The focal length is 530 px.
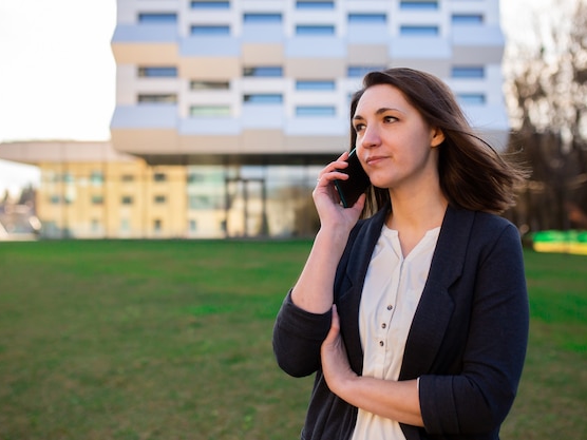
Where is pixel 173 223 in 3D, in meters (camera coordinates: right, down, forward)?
(-8.59, 0.23, 38.47)

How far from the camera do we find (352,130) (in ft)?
7.01

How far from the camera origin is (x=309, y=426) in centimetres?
193

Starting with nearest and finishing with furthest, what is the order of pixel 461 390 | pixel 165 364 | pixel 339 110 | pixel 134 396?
pixel 461 390
pixel 134 396
pixel 165 364
pixel 339 110

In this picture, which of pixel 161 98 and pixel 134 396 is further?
pixel 161 98

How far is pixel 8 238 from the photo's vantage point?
40.6 m

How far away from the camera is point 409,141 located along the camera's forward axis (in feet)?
5.87

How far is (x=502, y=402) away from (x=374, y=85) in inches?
43.3

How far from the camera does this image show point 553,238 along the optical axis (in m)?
34.0

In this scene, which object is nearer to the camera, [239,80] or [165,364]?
[165,364]

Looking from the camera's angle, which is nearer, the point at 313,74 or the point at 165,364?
the point at 165,364

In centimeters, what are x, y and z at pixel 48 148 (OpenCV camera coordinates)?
(-1803, -528, 3963)

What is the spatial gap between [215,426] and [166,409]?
64 centimetres

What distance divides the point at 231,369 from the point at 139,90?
104ft

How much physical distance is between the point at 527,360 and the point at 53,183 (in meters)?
39.4

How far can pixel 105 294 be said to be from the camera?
11.7 m

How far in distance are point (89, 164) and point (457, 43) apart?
27195mm

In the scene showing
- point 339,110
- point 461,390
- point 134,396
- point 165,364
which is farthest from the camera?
point 339,110

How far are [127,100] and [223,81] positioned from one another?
6296 millimetres

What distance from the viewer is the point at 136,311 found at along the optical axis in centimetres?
981

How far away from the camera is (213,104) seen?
1367 inches

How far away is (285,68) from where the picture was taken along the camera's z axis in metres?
34.7

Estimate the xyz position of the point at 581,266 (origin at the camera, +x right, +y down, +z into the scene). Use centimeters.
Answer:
(1033, 167, 1890)
